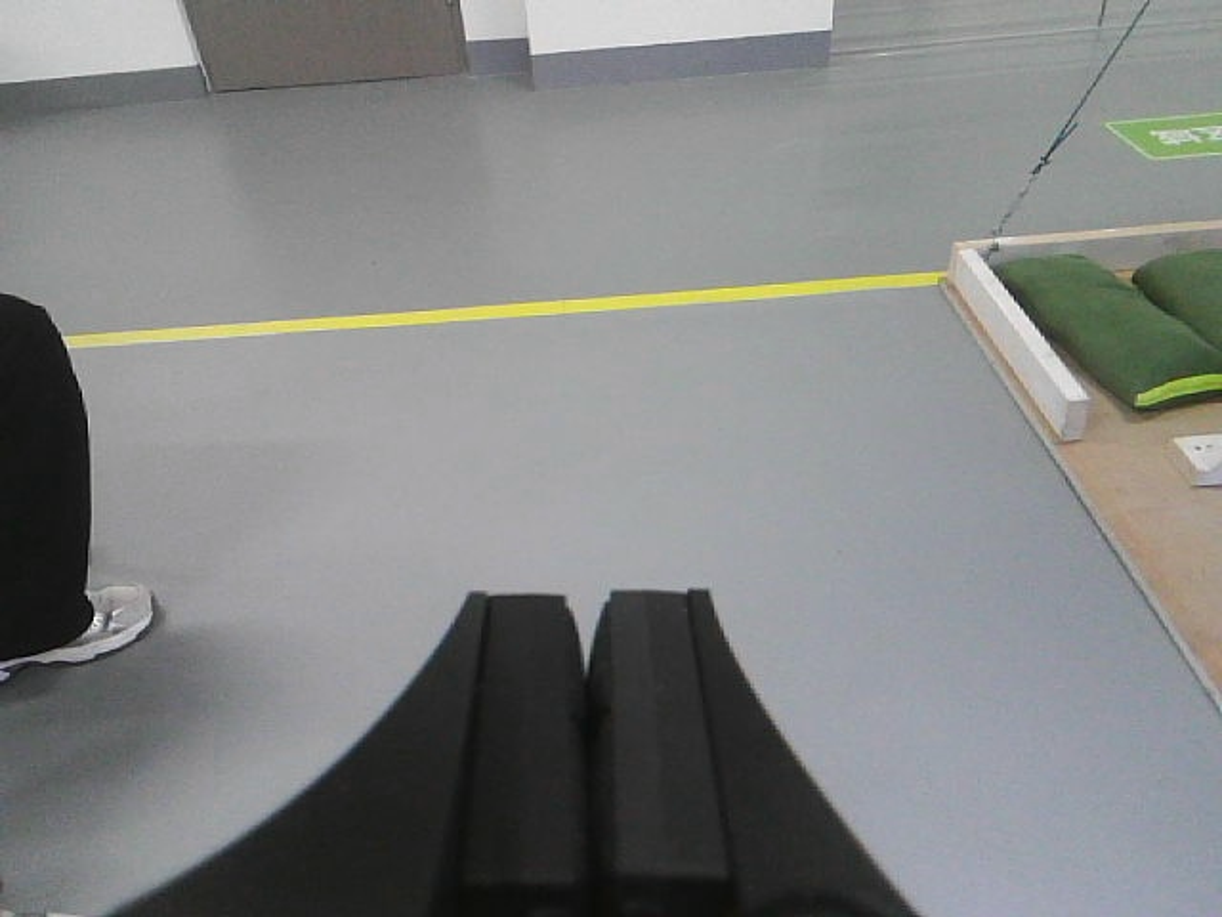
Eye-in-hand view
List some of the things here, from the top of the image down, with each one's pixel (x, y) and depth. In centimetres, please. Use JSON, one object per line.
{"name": "green cushion", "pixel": [1186, 285], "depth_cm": 164.2}
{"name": "green cushion", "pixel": [1142, 354], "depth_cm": 148.0}
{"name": "white power strip", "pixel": [1200, 457], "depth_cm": 134.9}
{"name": "wooden tray", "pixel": [1121, 463], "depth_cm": 139.8}
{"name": "white shoe", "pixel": [121, 614], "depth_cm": 130.7}

